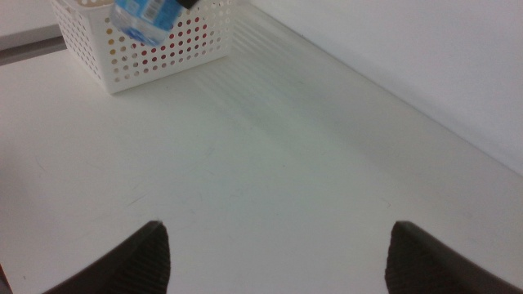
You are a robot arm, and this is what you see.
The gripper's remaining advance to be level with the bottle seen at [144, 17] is 31.2 cm.
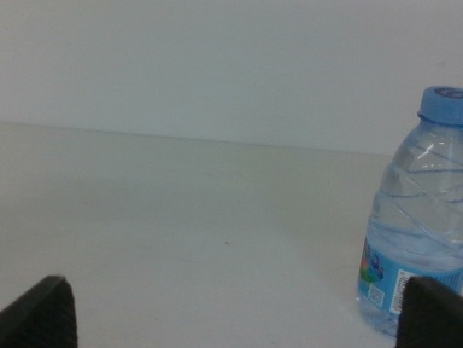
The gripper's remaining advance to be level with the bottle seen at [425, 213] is 18.9 cm.
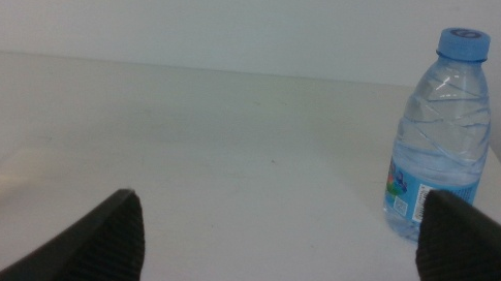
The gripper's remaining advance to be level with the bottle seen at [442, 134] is 19.0 cm.
